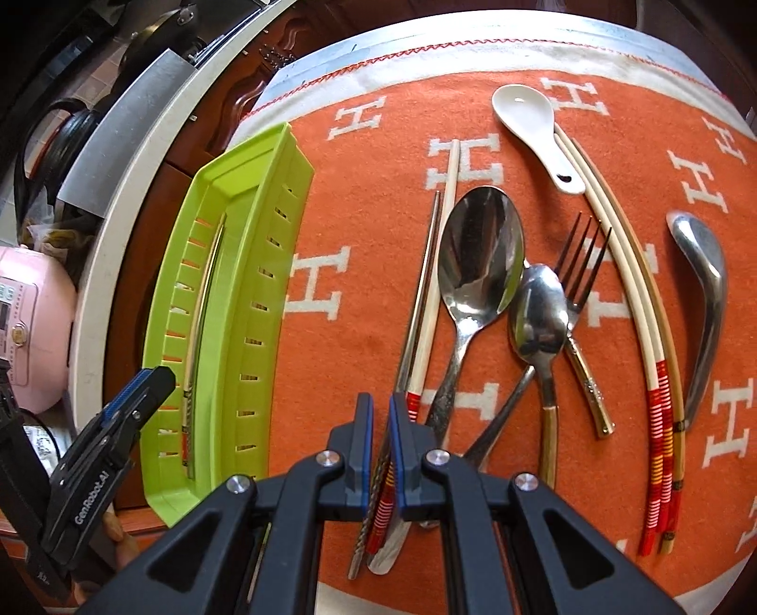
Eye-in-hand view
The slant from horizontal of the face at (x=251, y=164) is 78°.
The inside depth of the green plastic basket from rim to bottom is 5 centimeters.
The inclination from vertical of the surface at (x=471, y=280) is 65°.
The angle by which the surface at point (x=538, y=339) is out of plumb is 70°.
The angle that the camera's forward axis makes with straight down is 28°.
